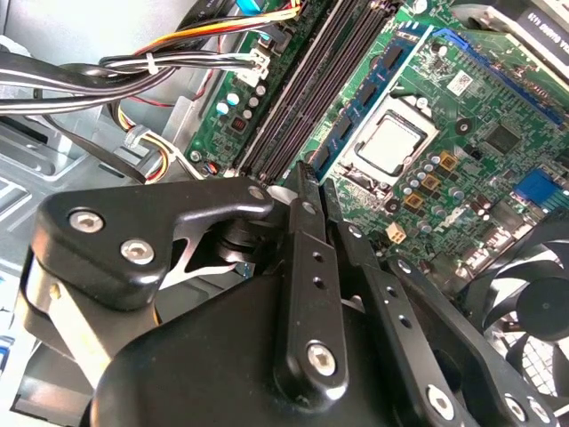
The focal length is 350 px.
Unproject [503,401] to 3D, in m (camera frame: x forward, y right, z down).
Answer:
(0.079, 0.050, 0.043)

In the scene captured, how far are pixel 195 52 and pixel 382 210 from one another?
0.579ft

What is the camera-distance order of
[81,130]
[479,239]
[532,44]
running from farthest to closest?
[479,239], [81,130], [532,44]

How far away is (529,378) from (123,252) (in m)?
0.219

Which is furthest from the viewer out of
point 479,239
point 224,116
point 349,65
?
point 479,239

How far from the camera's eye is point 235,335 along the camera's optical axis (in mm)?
71

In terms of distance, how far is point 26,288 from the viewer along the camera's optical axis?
0.266 feet

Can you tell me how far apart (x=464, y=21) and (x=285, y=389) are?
0.204m

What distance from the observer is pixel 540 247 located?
21.9cm

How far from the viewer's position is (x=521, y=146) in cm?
24.7

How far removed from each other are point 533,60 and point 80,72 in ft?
0.676

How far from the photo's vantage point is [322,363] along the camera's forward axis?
66 millimetres

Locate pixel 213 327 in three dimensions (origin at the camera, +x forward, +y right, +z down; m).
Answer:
(0.071, -0.014, 0.024)

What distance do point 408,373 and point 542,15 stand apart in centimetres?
16.2

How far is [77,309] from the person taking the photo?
0.226 ft

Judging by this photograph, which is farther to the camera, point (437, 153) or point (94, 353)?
point (437, 153)

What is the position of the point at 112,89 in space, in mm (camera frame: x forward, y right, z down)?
(172, -84, -60)

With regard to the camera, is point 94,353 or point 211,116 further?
point 211,116

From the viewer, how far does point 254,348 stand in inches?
2.78

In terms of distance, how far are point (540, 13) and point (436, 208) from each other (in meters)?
0.148

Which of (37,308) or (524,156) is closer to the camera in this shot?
(37,308)

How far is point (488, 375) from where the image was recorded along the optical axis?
0.086m

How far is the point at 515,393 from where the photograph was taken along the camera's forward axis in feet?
0.274
